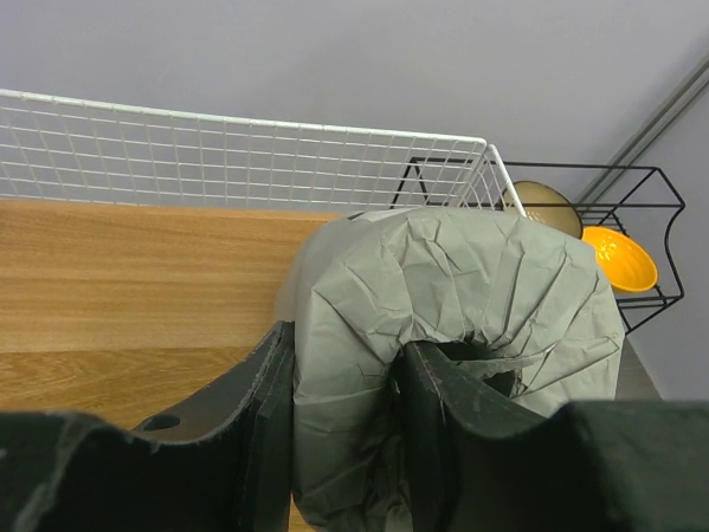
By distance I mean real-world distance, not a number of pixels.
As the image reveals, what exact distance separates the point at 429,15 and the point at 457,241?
0.523 m

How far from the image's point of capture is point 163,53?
51.6cm

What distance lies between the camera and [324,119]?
64.2cm

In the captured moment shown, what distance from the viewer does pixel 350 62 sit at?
22.76 inches

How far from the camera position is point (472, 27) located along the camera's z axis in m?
0.576

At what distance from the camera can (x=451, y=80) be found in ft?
2.086

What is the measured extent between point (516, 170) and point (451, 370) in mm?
809

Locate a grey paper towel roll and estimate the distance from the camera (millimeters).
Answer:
(478,297), 120 millimeters

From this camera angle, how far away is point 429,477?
0.080 metres

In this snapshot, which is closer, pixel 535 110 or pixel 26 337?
pixel 26 337

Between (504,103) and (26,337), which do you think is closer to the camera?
(26,337)

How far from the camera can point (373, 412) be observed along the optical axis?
11.9cm

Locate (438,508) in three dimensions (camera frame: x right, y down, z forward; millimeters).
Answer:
(13, 38, 71)

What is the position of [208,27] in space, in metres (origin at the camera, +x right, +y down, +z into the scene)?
(-0.157, -0.257, 0.503)

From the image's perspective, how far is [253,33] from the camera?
52.0 centimetres

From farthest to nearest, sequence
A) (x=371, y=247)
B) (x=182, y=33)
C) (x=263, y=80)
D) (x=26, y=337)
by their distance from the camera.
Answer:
(x=263, y=80) > (x=182, y=33) > (x=26, y=337) > (x=371, y=247)

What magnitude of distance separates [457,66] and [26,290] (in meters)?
0.564

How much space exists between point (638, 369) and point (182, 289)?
2.757ft

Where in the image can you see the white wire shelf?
(114,156)
